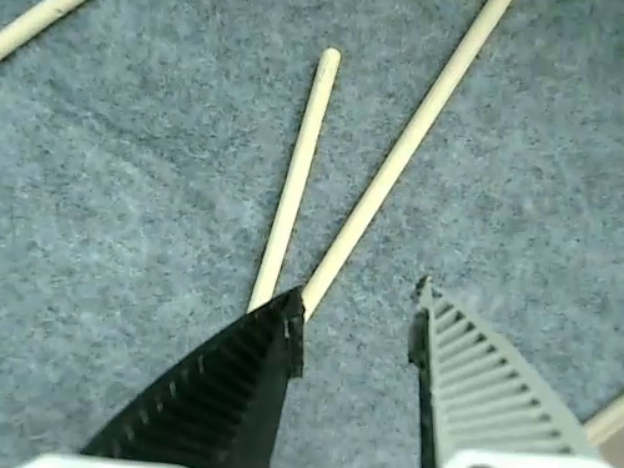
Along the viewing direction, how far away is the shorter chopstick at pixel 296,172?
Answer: 155 millimetres.
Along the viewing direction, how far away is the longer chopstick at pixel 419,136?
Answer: 155 millimetres.
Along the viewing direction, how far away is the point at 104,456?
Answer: 81 millimetres.
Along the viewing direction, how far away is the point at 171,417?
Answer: 91 millimetres.
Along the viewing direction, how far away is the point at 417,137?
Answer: 155 millimetres.
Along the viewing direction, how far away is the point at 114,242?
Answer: 158 millimetres.
